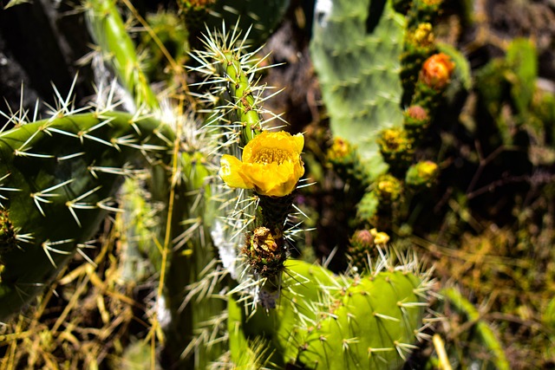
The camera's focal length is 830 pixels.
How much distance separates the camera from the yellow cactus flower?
Estimated at 65.0cm.
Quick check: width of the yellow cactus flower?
Around 6.5cm across.
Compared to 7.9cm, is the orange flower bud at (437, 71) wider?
no
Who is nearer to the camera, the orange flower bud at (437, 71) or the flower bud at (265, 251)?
The flower bud is the nearer one.
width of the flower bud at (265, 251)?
Around 3.3cm across.
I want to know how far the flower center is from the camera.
Somewhere near 66.8cm.
